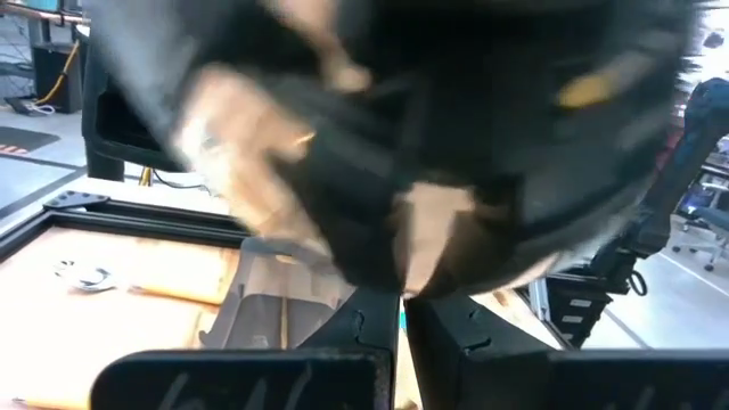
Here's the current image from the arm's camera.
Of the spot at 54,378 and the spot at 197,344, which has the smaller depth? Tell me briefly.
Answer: The spot at 54,378, it seems.
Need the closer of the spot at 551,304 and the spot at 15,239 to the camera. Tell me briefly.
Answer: Closer: the spot at 15,239
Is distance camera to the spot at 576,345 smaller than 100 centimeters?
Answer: yes
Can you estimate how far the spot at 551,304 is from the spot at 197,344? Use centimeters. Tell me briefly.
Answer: Around 61.0 centimeters, point to point.
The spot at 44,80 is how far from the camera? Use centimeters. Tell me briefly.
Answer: 331.1 centimeters or so.
